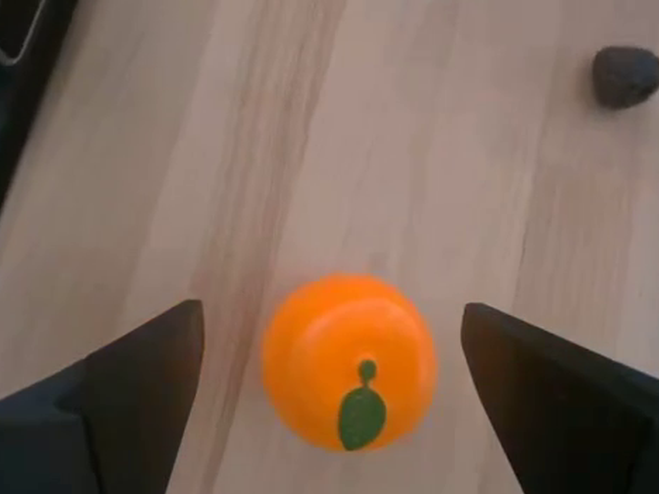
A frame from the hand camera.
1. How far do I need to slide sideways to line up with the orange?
I'd say 3 mm to the right.
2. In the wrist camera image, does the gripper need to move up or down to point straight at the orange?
Needs to go down.
